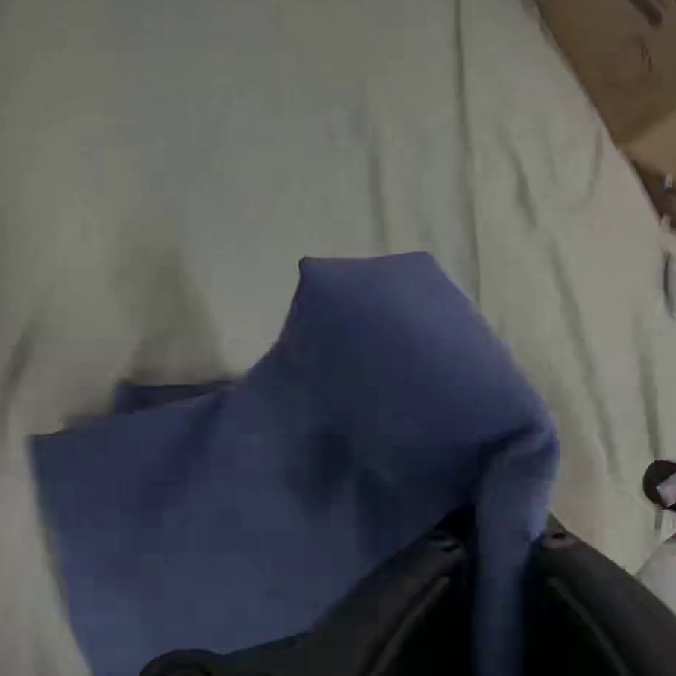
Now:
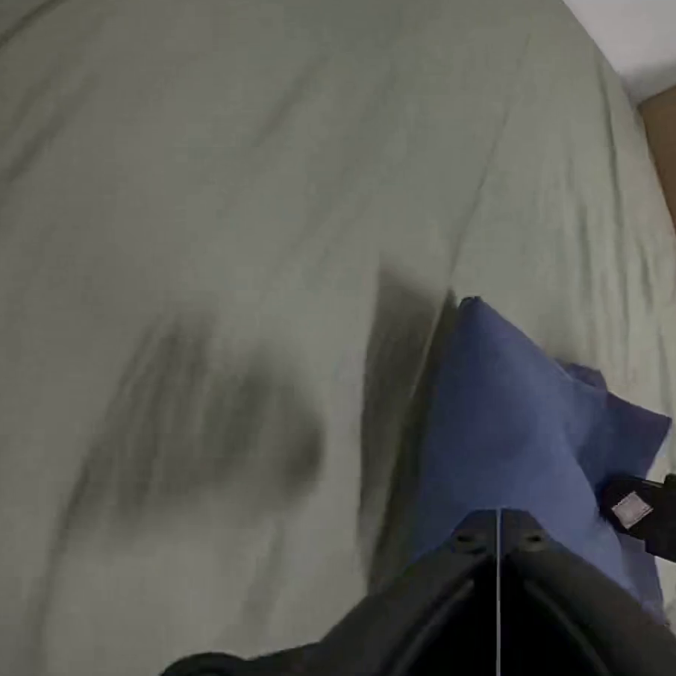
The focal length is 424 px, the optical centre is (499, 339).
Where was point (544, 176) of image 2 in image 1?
[294, 139]
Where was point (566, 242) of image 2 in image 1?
[334, 207]
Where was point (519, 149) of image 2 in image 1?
[247, 127]
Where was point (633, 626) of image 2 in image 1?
on the gripper
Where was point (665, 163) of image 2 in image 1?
[572, 41]
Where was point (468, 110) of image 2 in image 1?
[159, 126]
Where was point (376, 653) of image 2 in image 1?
on the gripper
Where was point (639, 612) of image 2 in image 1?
on the gripper
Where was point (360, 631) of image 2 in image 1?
on the gripper
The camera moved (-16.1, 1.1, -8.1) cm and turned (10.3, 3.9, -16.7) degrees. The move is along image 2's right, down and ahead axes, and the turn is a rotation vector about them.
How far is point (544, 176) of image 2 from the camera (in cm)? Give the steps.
Same point in image 1: (294, 139)
Lens distortion: too large to triangulate
Depth by eye ≈ 35.2 cm
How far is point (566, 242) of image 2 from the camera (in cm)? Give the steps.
Same point in image 1: (334, 207)
Lens distortion: too large to triangulate
Depth by eye ≈ 34.9 cm
